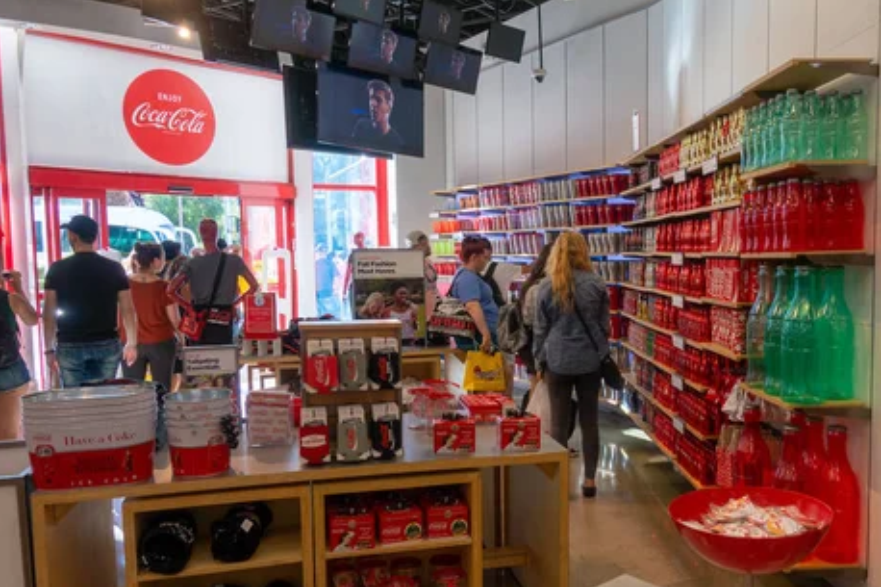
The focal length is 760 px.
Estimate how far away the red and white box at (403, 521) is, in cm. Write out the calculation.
Edge pixels: (377, 524), (423, 524)
Actual size ≈ 17.7 cm
Size in the image = 423 − 377 = 46 px
Depth = focal length × actual size / size in the image = 760 × 17.7 / 46 = 292.4 cm
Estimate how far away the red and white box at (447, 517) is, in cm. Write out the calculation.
Edge pixels: (424, 517), (469, 517)
Actual size ≈ 18.0 cm
Size in the image = 469 − 424 = 45 px
Depth = focal length × actual size / size in the image = 760 × 18.0 / 45 = 304.0 cm
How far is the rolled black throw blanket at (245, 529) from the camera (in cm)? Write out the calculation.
Edge pixels: (212, 523), (271, 523)
Actual size ≈ 22.2 cm
Size in the image = 271 − 212 = 59 px
Depth = focal length × actual size / size in the image = 760 × 22.2 / 59 = 286.0 cm
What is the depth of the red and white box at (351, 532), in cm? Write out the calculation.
Edge pixels: (327, 530), (376, 530)
Actual size ≈ 18.7 cm
Size in the image = 376 − 327 = 49 px
Depth = focal length × actual size / size in the image = 760 × 18.7 / 49 = 290.0 cm
